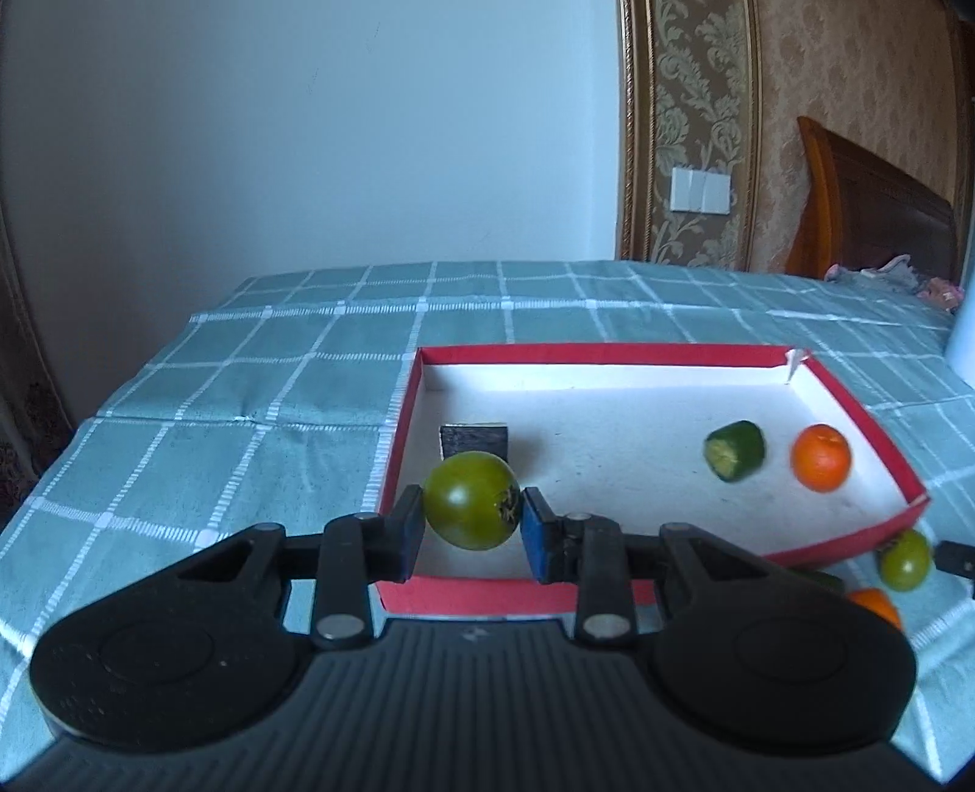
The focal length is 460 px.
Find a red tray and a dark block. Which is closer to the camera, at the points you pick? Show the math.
Red tray: pixel (682, 351), depth ≈ 31.9 cm
Dark block: pixel (473, 438), depth ≈ 22.9 cm
Depths: 22.9 < 31.9
Closer: dark block
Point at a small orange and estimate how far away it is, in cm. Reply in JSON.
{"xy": [820, 458], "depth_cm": 21.3}
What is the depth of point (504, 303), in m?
0.482
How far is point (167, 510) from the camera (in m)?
0.224
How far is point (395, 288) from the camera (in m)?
0.543
